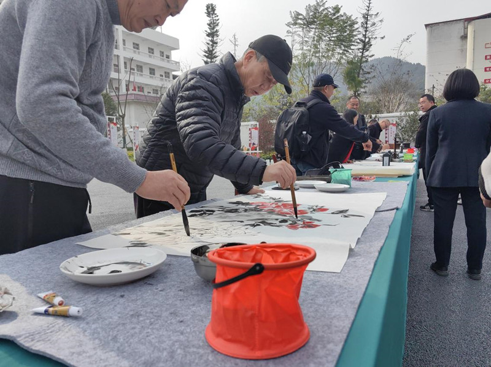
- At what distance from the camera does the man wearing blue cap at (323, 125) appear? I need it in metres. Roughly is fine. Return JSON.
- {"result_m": 4.2}
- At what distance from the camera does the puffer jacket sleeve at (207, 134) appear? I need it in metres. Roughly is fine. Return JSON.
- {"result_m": 2.2}
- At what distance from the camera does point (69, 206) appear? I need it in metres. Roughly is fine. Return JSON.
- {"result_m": 1.9}
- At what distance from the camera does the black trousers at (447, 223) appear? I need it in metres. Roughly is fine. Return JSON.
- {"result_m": 3.8}
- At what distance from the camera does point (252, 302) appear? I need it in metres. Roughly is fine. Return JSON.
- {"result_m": 1.1}
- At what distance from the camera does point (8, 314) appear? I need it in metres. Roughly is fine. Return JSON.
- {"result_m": 1.3}
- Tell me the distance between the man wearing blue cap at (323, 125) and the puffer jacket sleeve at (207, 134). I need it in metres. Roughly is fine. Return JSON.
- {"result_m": 2.2}
